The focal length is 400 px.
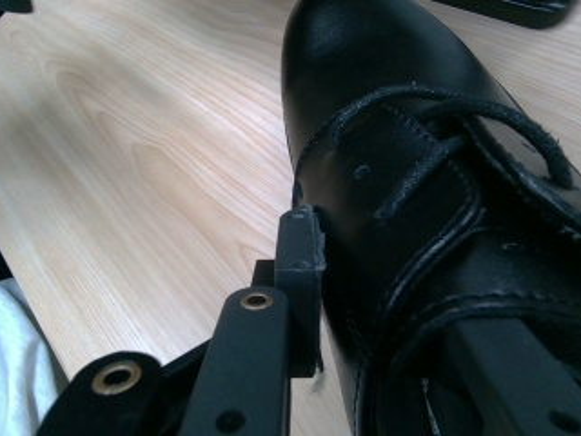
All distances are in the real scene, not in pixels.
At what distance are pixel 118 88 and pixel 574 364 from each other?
0.346 metres

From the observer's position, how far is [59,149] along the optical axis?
0.326m

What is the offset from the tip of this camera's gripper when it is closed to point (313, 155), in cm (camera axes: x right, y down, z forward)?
(-0.7, -2.6, 1.3)

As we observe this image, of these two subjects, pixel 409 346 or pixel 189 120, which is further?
pixel 189 120

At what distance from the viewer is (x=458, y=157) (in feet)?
0.266

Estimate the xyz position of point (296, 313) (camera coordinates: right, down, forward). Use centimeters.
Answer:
(0.1, 1.9, 8.0)

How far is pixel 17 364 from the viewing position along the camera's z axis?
25.4 centimetres

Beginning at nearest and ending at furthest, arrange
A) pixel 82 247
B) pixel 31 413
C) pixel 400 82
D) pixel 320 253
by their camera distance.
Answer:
pixel 320 253 < pixel 400 82 < pixel 31 413 < pixel 82 247

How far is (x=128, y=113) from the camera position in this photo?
30.8cm

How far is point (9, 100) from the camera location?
0.384 meters

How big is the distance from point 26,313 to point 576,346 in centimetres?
32.7

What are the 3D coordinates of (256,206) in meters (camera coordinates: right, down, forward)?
(-0.019, -0.007, 0.231)

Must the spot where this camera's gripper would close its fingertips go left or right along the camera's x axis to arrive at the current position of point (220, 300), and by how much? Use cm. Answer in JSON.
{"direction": "left", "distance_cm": 5.2}

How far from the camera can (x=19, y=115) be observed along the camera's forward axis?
0.369 meters

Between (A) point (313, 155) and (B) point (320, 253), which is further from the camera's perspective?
(A) point (313, 155)

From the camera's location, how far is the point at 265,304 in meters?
0.072

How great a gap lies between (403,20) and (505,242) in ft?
0.398

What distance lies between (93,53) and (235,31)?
0.148m

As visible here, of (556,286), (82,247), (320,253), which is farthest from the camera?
(82,247)

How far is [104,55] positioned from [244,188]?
0.214m

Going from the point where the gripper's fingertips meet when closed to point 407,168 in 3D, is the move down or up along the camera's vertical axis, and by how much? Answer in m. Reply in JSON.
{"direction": "up", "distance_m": 0.017}

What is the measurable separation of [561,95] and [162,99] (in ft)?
0.840

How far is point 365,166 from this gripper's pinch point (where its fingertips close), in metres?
0.027

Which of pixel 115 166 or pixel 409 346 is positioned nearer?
pixel 409 346

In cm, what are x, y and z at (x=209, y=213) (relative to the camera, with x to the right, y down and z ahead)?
(-4.9, -0.3, 24.2)

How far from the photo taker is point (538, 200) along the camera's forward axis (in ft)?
0.232

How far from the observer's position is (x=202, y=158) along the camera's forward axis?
261 mm
